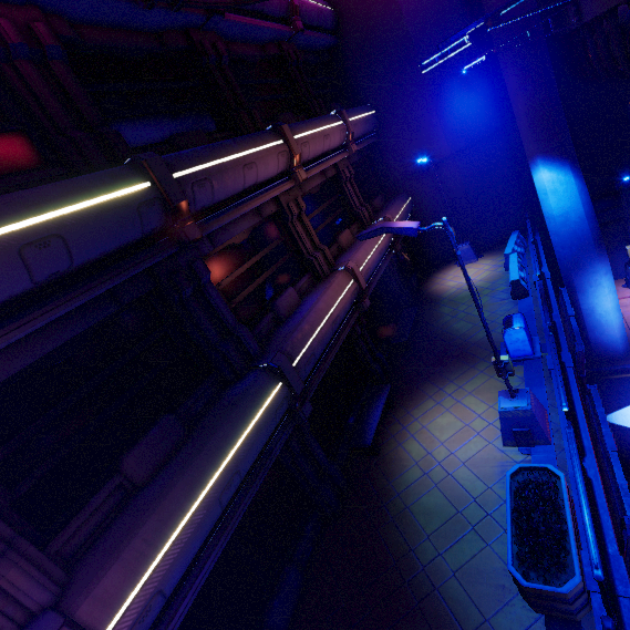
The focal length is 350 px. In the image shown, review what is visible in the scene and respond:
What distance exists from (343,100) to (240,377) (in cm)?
1575

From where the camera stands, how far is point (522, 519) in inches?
254

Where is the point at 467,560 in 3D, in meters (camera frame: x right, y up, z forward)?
(3.03, -4.84, 7.10)

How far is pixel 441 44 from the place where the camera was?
496 centimetres

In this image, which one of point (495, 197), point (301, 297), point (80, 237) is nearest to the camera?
point (80, 237)

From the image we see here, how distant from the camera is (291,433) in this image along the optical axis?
8.95 metres

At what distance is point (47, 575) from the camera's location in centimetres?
486

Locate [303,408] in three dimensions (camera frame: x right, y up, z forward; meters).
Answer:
(-0.25, -2.16, 8.42)

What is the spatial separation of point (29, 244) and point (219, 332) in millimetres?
3919

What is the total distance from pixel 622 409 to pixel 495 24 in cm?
1397

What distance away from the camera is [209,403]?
7567 millimetres

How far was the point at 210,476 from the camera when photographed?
611 centimetres

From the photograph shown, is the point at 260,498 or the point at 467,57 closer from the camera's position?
the point at 260,498

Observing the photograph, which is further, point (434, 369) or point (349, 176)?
point (349, 176)

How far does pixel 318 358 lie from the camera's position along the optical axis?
9.42m

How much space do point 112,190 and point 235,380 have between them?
170 inches

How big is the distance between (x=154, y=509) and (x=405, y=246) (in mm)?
17849

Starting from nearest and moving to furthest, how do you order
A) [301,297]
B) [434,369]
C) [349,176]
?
[301,297] < [434,369] < [349,176]

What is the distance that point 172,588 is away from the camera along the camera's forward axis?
5.40 metres

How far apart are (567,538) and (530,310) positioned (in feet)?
27.8

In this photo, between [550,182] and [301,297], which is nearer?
[301,297]

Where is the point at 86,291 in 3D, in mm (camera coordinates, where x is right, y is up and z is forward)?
(-3429, 364, 5461)

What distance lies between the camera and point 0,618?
446 cm
